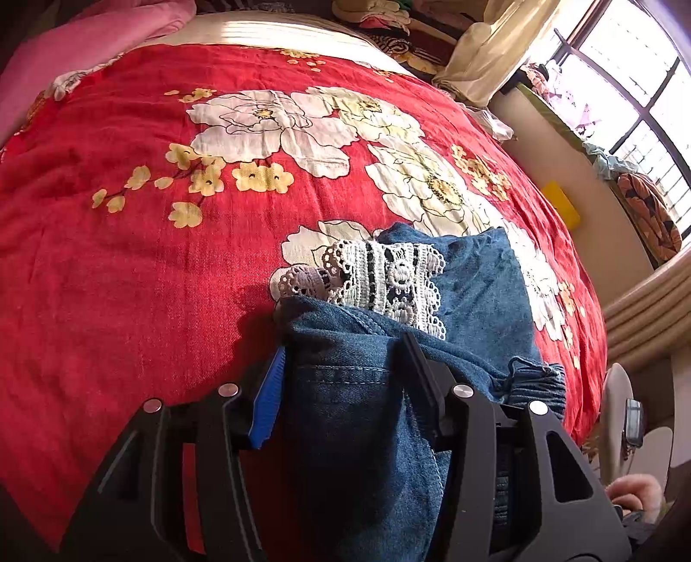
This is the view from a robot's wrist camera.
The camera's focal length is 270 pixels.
Distance, the point at (188, 457) to the point at (167, 116)? I need it in mm. Format: JSON
Answer:
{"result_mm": 255}
From the camera, how far is the point at (370, 413)? I need it in mm. Format: JSON
Answer:
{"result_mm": 83}
depth from camera for the point at (247, 106)
I need it in mm. Format: JSON
Answer:
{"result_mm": 208}
